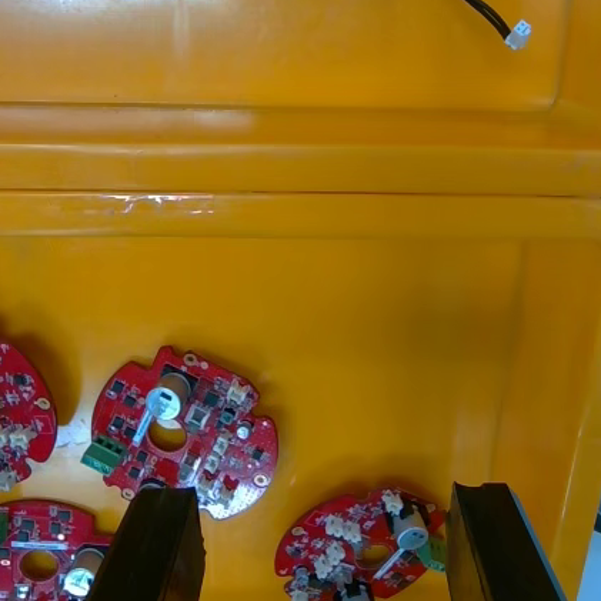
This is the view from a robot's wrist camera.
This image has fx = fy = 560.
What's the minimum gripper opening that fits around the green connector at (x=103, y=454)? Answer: 0.6 inches
